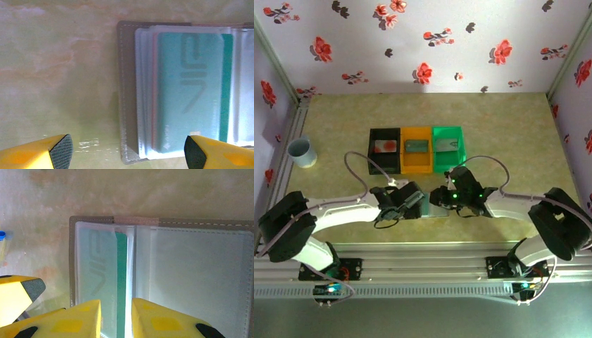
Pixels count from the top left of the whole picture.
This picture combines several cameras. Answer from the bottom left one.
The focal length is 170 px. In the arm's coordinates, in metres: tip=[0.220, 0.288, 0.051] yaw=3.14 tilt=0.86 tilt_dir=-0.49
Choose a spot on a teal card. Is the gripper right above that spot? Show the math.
Teal card: at (121, 283)
Spot straight below the gripper: (149, 291)
Offset right in the image ≈ -0.021 m
Offset up in the image ≈ 0.002 m
Image right, in the arm's axes = (cos(yaw), sin(yaw)) = (cos(3.14), sin(3.14)) = (-1.000, 0.002)
Image up, in the arm's axes = (-sin(yaw), cos(yaw)) = (-0.002, -1.000)
Move = offset right × image right + offset up × image up = -0.021 × (-1.000, 0.002) + 0.002 × (-0.002, -1.000) = (0.021, -0.002) m
New position = tip + move = (0.220, 0.288) + (0.021, -0.002) = (0.241, 0.286) m
Length of the move = √(0.021² + (-0.002)²) = 0.021 m
Lined up (within 0.02 m)? 0.021 ≥ 0.02, so no
